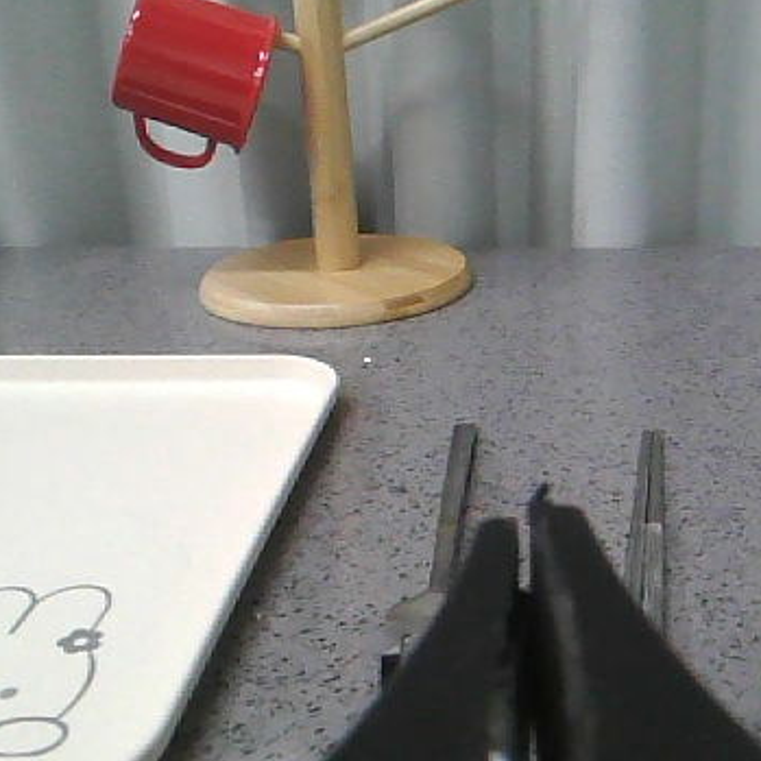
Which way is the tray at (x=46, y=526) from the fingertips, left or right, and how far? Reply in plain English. 6.2in to the left.
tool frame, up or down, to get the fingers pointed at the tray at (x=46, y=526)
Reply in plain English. It's down.
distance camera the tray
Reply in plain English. 14.0in, roughly.
